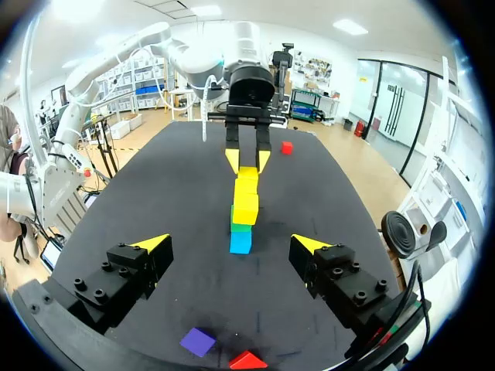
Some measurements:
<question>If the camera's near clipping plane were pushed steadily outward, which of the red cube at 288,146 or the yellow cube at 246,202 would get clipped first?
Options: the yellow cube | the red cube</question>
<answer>the yellow cube</answer>
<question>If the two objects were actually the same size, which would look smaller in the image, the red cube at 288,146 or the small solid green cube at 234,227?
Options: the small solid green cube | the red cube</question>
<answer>the red cube</answer>
